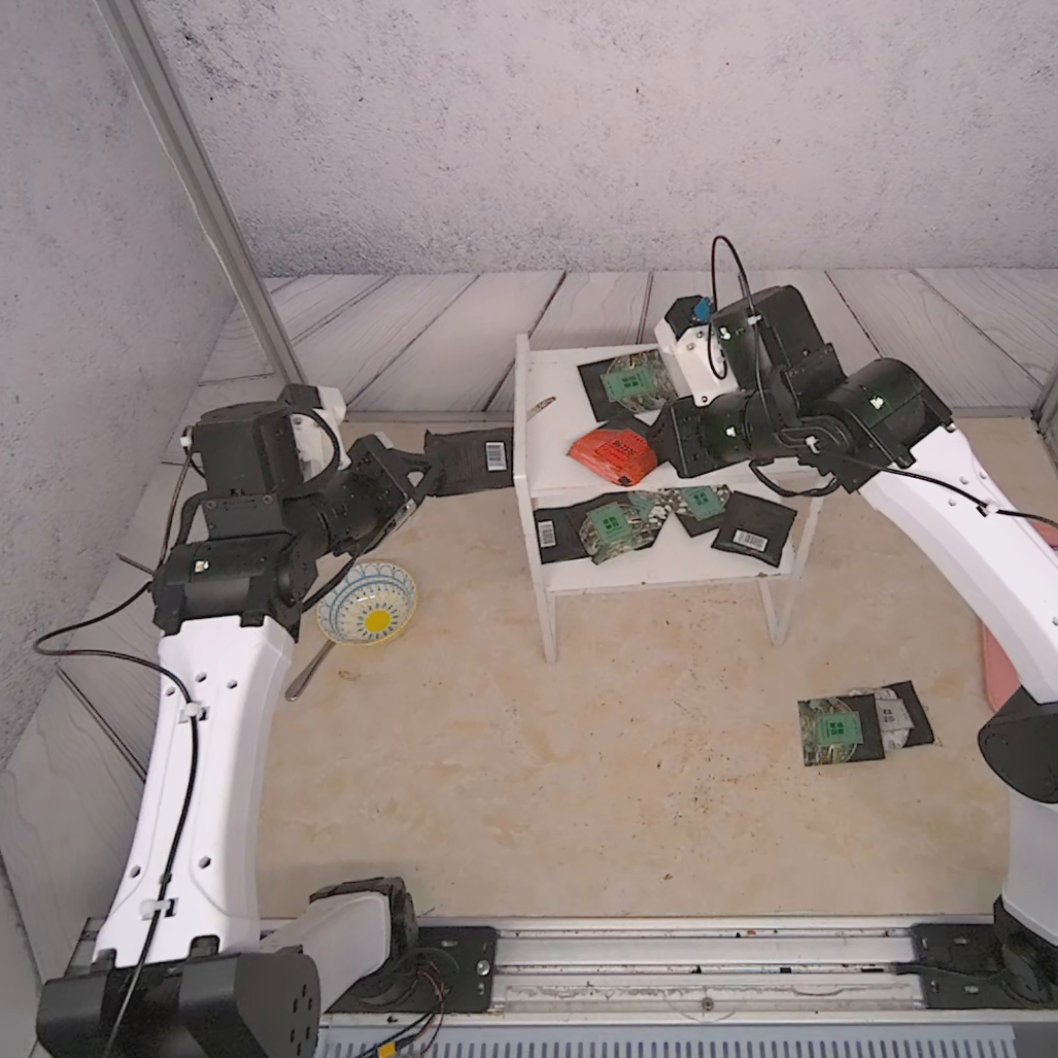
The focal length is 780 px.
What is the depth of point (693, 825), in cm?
84.0
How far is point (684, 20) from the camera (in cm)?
84.8
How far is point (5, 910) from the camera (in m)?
0.676
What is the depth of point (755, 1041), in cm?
71.0
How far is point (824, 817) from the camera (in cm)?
84.4
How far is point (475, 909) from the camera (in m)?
0.793
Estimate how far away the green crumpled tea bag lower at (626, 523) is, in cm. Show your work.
Endpoints: (580, 541), (671, 505)
True size ≈ 11.4 cm
Size in pixels = √((671 − 580)² + (541 − 505)²) = 98 px
Depth = focal length × true size ÷ size in pixels = 780 × 11.4 ÷ 98 = 90.7 cm
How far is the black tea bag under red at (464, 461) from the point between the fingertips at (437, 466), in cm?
2.5
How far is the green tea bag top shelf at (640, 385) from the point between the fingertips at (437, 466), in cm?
21.8
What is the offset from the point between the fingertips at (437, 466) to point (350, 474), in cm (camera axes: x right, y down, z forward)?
-4.4, 0.7, -9.9
